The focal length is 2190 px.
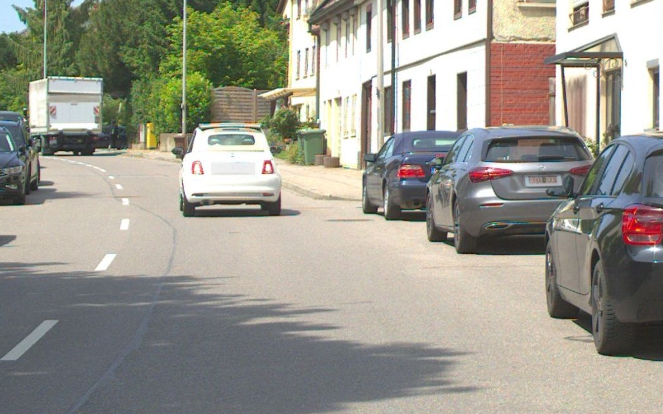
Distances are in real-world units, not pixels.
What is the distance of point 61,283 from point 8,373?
7.69m

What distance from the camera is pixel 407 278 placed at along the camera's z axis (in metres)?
21.2

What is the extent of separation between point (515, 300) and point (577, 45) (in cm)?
2464

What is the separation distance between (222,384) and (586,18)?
97.4ft

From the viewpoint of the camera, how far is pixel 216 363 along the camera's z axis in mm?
14311

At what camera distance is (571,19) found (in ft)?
143

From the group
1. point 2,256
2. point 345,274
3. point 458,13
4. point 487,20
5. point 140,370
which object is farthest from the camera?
point 458,13

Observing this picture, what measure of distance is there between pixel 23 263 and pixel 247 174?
34.7 ft

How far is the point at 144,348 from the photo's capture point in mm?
15294

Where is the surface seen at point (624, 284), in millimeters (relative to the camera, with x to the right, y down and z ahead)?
(1855, 488, 13835)

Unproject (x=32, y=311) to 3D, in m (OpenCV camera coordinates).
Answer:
(-2.49, 0.87, 18.40)

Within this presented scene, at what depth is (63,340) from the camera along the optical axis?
52.1 ft

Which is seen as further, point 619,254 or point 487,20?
point 487,20

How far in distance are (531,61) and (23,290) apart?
954 inches

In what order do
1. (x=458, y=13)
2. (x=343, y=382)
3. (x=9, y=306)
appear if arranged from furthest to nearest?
1. (x=458, y=13)
2. (x=9, y=306)
3. (x=343, y=382)

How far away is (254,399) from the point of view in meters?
12.3

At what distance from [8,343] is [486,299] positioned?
15.0ft

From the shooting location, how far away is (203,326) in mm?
16893

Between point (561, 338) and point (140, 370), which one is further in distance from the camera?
point (561, 338)

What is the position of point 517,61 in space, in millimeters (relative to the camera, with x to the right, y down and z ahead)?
(3707, -2885, 43567)

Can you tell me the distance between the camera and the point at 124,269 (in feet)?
77.0

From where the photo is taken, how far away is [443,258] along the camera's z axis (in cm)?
2405

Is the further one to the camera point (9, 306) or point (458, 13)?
point (458, 13)
